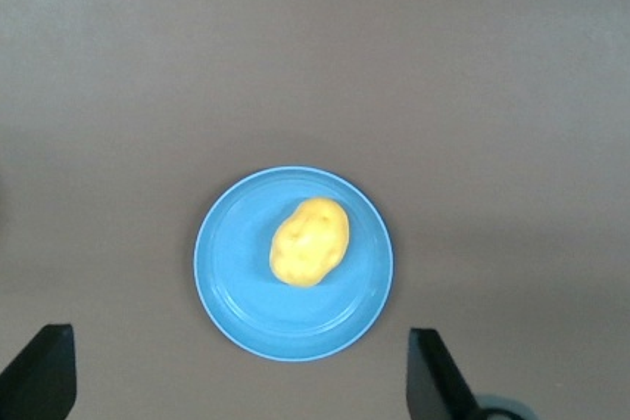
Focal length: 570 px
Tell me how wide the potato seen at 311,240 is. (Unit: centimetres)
approx. 6.5 centimetres

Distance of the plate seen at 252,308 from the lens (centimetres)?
approx. 59.0 centimetres

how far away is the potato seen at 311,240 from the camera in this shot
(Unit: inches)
approx. 21.3 inches

